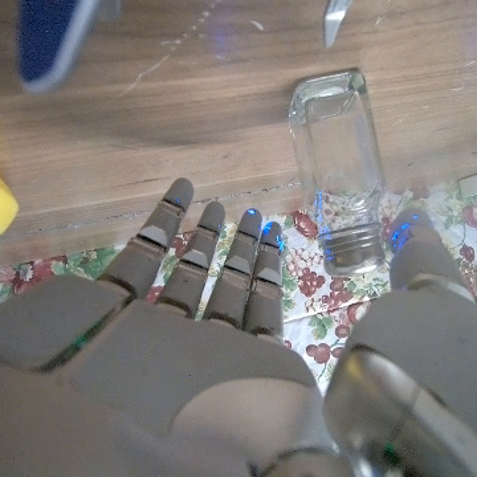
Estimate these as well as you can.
- object width the salt shaker @ 330,119 (millimeters): 42
